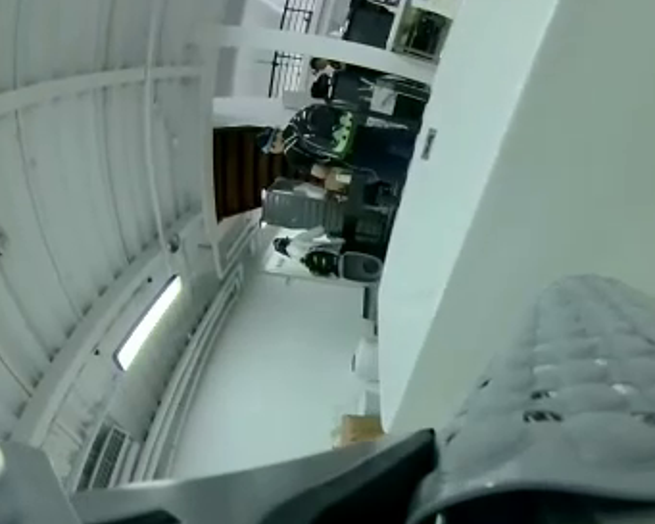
Q1. Depth of pixel (237, 183) from the viewer? Measure in millimeters.
A1. Estimated at 4295 millimeters.

Q2. What distance separates pixel (298, 196) from pixel (237, 183)? Measure in millimeters.
A2. Roughly 1114 millimeters in a straight line.

Q3. Of the two, pixel (260, 417) and pixel (435, 425), which one is farther back?
A3. Pixel (260, 417), I'd say.

Q4. I'd like the distance from the camera to pixel (613, 119). Measure in millimeters.
A4. The camera is 238 millimeters from pixel (613, 119).

